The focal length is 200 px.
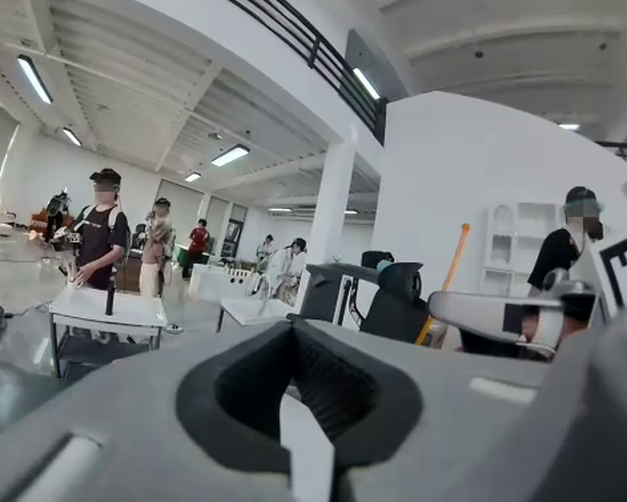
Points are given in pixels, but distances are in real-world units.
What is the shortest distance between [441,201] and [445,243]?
0.49 meters

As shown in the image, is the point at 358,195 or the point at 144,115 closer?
the point at 144,115

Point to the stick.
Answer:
(461, 245)

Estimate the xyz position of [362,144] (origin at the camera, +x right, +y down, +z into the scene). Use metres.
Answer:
(0.629, -1.292, 2.243)

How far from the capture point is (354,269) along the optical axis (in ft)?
4.22

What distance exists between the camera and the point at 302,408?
1.780ft

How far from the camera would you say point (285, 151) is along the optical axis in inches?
117.77

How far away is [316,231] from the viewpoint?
204.6 centimetres

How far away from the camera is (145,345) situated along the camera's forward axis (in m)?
1.17

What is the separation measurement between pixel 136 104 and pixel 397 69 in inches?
189.88

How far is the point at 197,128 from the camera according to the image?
8.092ft

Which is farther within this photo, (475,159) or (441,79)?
(441,79)

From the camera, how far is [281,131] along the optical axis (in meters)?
2.39

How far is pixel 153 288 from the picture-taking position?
7.463 ft

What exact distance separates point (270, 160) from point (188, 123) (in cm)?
156.6

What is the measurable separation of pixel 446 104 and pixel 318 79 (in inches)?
77.22

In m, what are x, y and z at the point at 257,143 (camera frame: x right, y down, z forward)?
(-0.868, -1.703, 2.810)

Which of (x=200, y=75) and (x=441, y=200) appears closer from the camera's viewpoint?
(x=200, y=75)
